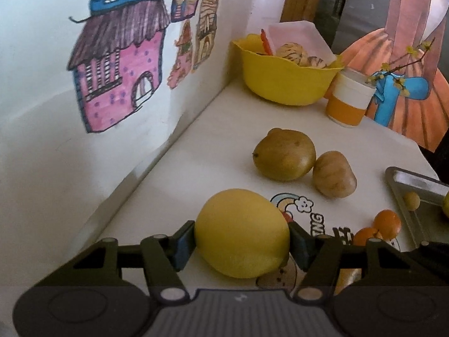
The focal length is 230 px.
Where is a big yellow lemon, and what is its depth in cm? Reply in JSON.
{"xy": [242, 236], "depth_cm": 12.3}
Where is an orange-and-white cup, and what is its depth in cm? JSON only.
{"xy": [352, 94], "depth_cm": 38.8}
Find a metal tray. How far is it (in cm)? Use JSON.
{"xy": [428, 224], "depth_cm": 24.0}
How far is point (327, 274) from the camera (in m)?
0.069
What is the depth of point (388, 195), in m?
0.276
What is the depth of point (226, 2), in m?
0.263
